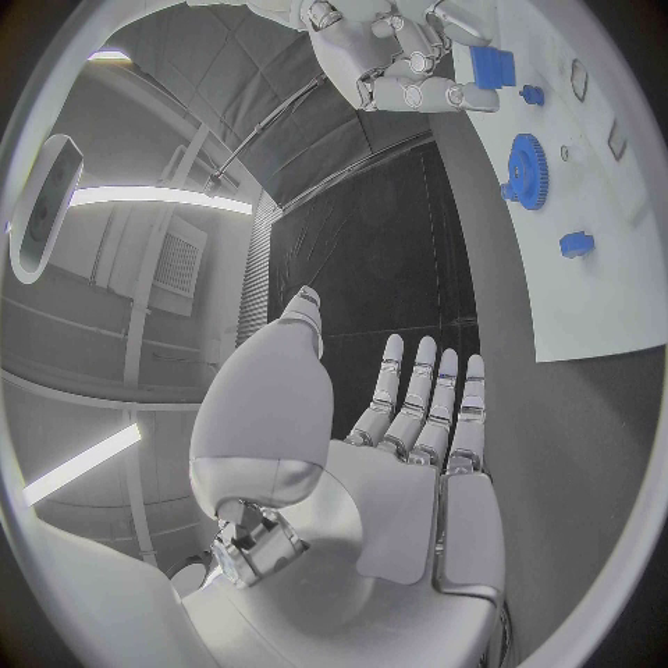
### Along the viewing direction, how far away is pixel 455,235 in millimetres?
646 mm.

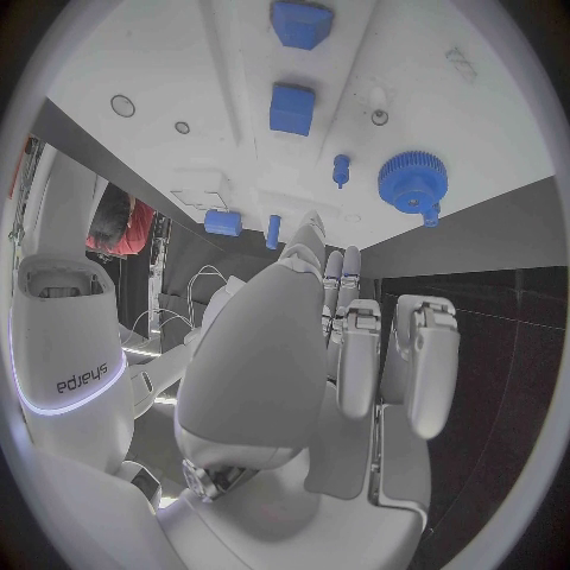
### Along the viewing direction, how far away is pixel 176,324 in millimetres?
1117 mm.

